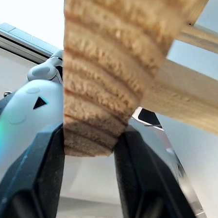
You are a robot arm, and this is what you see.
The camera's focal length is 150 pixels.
### Give me the range from the camera to the surface at column 72, row 81. Give it in cm. Answer in JSON.
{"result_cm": 6.5}

### How far off is the leg seen at column 205, row 112 from the end grain seen at column 102, row 87? Give it in cm. Answer in JSON.
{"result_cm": 8.0}

### The surface at column 74, row 105 from the surface at column 122, row 116, distance? Give it in cm. Answer in JSON.
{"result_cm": 2.4}

